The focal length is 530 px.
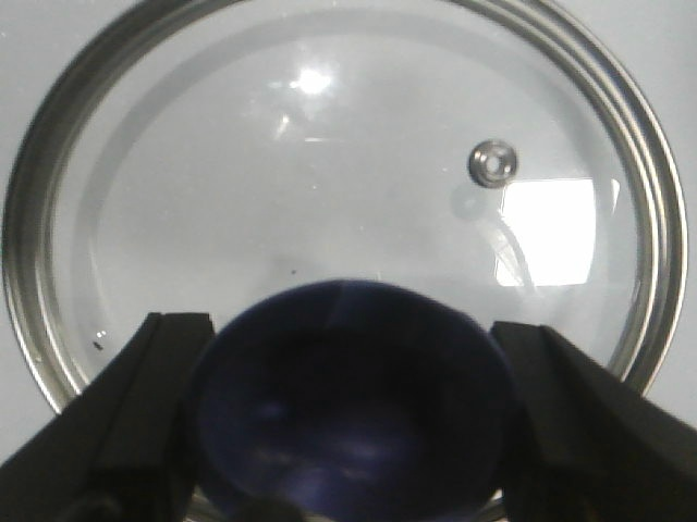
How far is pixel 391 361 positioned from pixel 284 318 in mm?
18

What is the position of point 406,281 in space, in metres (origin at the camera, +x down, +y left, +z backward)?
(0.014, -0.017, -0.163)

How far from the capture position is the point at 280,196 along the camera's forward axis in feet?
0.502

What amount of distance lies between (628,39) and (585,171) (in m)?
0.035

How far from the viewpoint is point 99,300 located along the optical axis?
0.533 ft

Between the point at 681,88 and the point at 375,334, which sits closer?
the point at 375,334

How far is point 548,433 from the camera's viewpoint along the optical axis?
7.9 centimetres

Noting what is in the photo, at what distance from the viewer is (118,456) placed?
0.234 feet

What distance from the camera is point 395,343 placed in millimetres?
82

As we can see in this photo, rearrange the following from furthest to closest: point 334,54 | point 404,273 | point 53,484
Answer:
point 404,273 → point 334,54 → point 53,484

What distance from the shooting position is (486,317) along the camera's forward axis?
0.168 metres

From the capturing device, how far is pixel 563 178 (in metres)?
0.153

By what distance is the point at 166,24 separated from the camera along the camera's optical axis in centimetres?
13.6

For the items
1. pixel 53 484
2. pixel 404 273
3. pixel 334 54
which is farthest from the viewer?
pixel 404 273

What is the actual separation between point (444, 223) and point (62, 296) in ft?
0.377

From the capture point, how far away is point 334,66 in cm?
14.1

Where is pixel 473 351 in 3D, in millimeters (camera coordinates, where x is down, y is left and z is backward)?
(18, -19, -83)

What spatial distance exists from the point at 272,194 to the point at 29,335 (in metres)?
0.077

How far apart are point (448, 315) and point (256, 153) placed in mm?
86

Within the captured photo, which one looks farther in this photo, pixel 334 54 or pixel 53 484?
pixel 334 54

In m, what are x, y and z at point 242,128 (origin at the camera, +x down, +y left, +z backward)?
(-0.030, 0.029, -0.146)

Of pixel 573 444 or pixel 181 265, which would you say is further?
pixel 181 265

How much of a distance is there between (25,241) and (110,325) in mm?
35
